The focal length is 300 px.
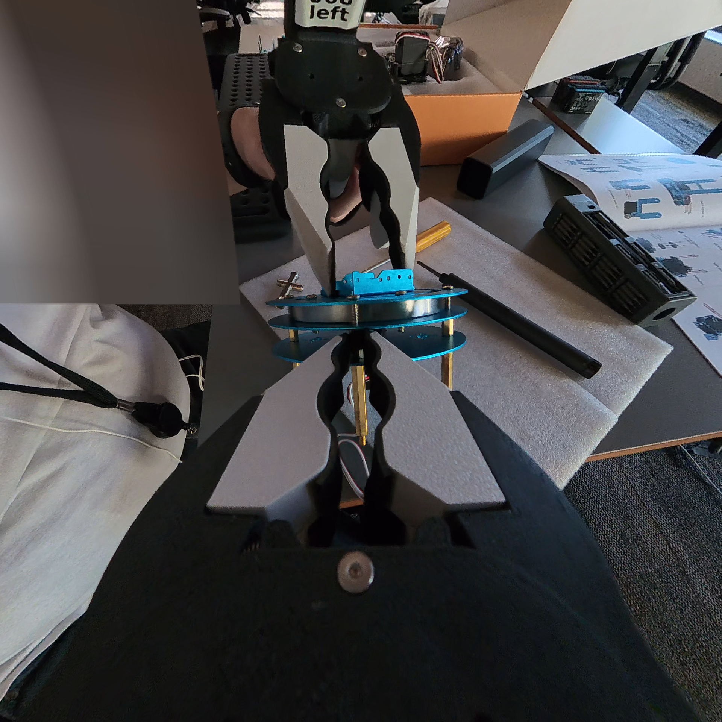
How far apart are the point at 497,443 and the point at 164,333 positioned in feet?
1.62

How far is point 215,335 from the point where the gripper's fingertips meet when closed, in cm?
18.0

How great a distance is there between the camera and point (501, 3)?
55.3 centimetres

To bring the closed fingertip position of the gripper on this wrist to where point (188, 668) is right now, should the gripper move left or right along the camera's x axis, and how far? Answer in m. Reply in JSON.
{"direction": "left", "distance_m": 0.022}

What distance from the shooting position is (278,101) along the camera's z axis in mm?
179

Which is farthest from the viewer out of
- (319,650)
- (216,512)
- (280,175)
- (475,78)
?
(475,78)

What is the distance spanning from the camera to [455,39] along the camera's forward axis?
0.47m

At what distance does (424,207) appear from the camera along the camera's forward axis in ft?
1.29

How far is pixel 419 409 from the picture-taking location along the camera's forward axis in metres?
0.09

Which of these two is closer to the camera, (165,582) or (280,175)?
(165,582)

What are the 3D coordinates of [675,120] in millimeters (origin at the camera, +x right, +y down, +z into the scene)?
(2403, -1836, 2317)

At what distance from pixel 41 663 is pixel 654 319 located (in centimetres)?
61.4

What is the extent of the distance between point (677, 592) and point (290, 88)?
1.27 metres

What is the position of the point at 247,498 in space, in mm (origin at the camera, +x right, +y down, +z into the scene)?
(-25, 30, 66)

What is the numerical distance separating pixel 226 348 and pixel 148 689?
0.831 feet

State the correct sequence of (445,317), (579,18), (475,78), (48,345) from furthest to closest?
(475,78) → (579,18) → (48,345) → (445,317)

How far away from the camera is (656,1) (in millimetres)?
352

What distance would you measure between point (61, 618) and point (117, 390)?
6.88 inches

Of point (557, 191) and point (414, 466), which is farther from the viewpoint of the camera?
point (557, 191)

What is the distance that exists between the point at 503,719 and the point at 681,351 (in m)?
0.39

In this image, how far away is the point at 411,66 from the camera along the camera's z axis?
0.43m

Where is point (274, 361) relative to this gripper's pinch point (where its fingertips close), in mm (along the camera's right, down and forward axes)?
(-74, 14, 111)

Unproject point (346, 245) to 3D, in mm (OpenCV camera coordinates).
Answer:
(-16, -131, 344)

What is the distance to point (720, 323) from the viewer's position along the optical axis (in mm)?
304

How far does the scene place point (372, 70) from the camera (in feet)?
0.63

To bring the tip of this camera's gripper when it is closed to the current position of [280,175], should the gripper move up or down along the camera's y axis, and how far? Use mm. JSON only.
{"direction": "up", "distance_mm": 92}

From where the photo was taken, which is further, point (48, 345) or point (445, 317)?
point (48, 345)
